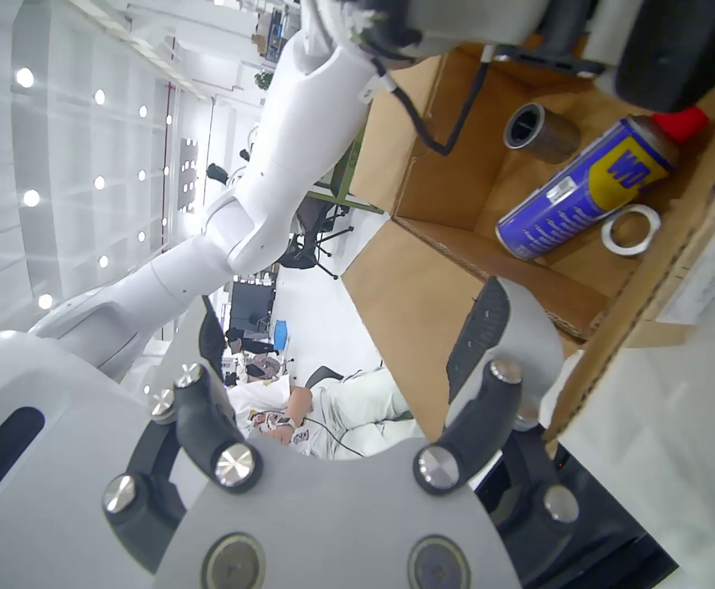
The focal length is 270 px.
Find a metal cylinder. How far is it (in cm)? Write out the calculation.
Position in the image: (551, 135)
Edges: (534, 156), (552, 111)
Apparent span = √((552 - 534)² + (156 - 111)²) = 48 px
Real span ≈ 4.8 cm
Distance = focal length × real span / apparent span = 270 × 4.8 / 48 = 27.0 cm
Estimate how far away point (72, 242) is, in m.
3.993
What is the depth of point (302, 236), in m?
2.748
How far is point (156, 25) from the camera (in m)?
4.450
